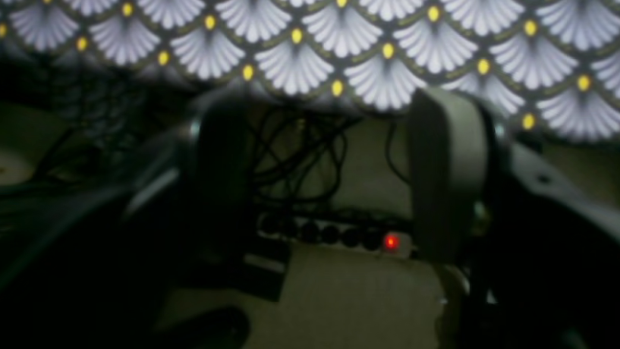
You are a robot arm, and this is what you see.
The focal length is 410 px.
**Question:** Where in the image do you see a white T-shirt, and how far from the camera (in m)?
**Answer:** I can't answer that: there isn't a white T-shirt in the photo.

